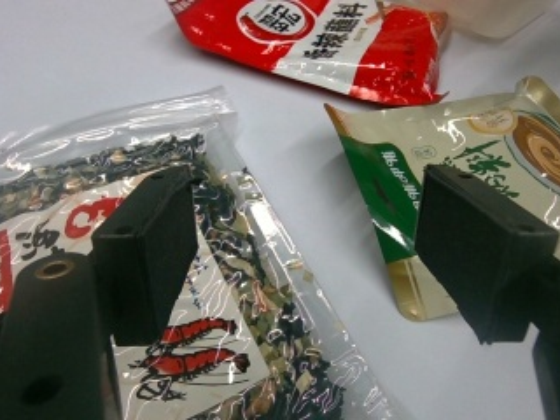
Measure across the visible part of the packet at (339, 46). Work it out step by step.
Real size ≈ 19.2 cm
Edge pixels: (178, 21), (435, 61)
Size in pixels = sqrt((435 - 178)^2 + (61 - 21)^2) = 260 px
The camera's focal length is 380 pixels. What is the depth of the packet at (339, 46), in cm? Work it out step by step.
Distance from the camera = focal length * real size / size in pixels = 380 * 19.2 / 260 = 28.1 cm
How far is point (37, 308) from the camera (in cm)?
6.3
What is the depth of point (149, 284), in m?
0.079
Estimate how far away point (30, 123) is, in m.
0.237
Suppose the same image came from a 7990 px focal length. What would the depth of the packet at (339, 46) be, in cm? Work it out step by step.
Distance from the camera = focal length * real size / size in pixels = 7990 * 19.2 / 260 = 590.0 cm
